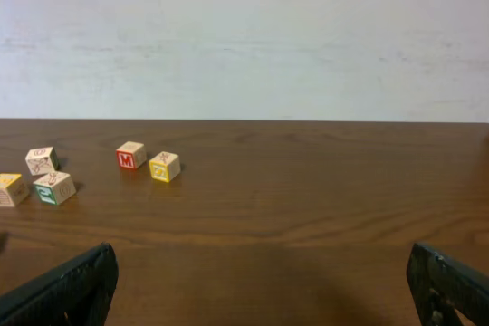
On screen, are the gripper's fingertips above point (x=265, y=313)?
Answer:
yes
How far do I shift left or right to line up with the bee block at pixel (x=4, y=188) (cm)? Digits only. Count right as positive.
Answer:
-30.6
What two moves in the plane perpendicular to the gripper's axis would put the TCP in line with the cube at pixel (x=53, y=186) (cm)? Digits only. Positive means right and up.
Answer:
(-25.0, -10.4)
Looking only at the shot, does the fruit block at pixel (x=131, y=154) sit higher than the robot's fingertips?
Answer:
yes
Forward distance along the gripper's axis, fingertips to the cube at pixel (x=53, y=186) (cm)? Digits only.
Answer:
23.8
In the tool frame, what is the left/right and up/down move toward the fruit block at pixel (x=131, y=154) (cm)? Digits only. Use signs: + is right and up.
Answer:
(-18.4, -9.5)
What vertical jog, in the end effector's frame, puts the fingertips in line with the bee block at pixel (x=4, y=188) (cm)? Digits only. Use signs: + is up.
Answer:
-10.4
